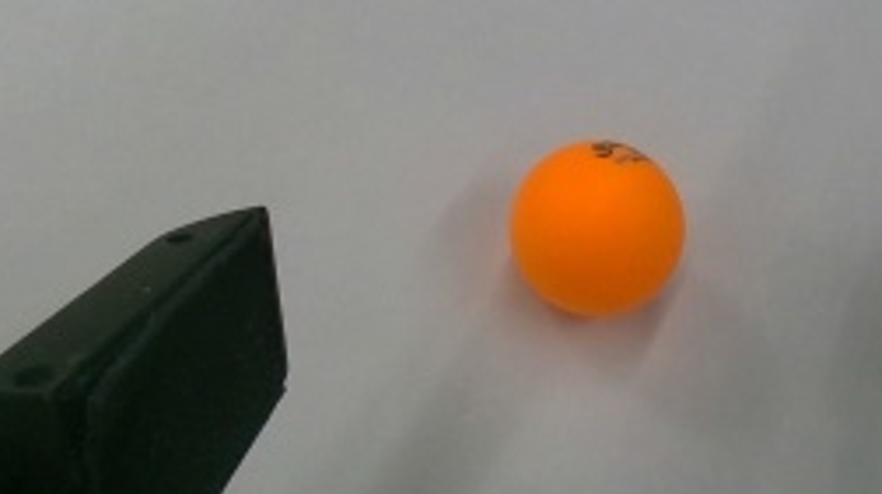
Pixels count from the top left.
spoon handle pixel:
not in frame
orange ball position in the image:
(596, 232)
